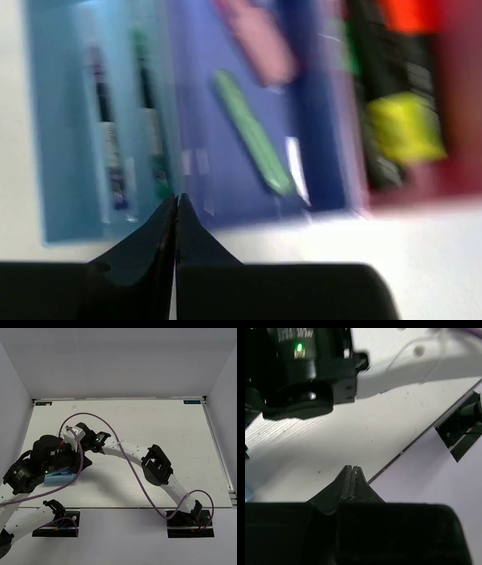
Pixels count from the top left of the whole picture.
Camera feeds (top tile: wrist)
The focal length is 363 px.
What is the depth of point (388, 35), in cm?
19.4
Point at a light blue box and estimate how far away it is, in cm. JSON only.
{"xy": [48, 120], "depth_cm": 19.2}
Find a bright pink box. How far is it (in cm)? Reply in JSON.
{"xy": [464, 73], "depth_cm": 18.0}
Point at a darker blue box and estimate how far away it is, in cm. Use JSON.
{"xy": [201, 46], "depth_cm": 23.7}
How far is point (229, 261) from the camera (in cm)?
8.1
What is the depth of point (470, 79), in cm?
17.7
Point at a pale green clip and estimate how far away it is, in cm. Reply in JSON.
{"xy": [253, 134], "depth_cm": 20.9}
